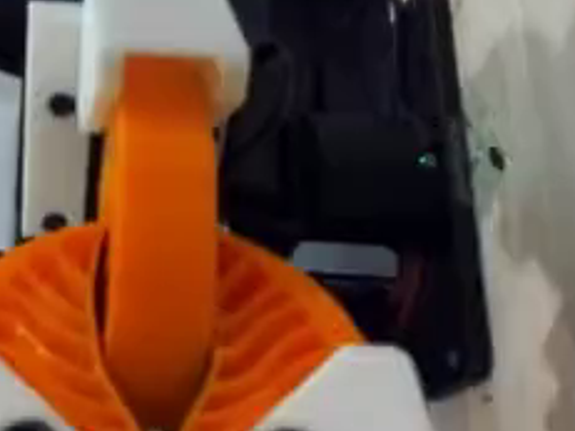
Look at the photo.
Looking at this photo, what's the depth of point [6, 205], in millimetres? Point [6, 205] sits about 285 mm away.
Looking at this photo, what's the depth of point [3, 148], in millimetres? Point [3, 148] sits about 276 mm away.
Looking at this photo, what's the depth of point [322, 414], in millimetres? Point [322, 414] sits about 148 mm away.
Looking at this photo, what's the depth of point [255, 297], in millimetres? Point [255, 297] sits about 170 mm away.
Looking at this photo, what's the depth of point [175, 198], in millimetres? Point [175, 198] sits about 167 mm away.
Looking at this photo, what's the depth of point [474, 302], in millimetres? Point [474, 302] sits about 400 mm away.
